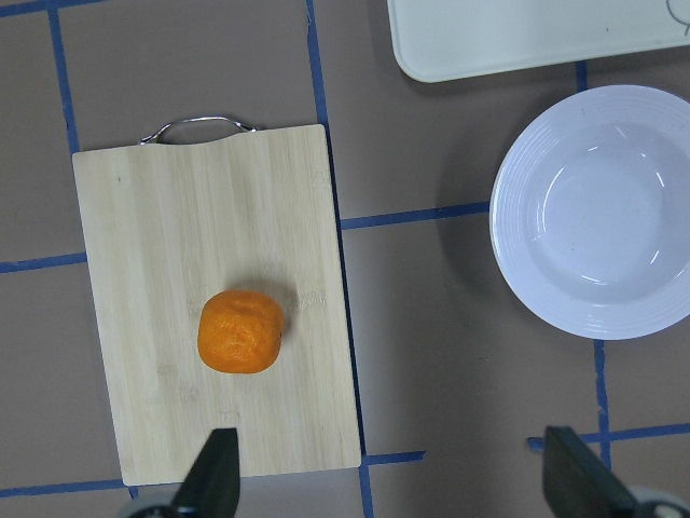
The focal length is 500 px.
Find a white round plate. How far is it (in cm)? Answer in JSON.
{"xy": [590, 199], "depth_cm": 46.4}
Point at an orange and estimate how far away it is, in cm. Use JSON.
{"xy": [243, 323], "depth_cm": 41.6}
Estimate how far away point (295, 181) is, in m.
0.469
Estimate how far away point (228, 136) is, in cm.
47.1
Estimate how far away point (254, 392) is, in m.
0.491
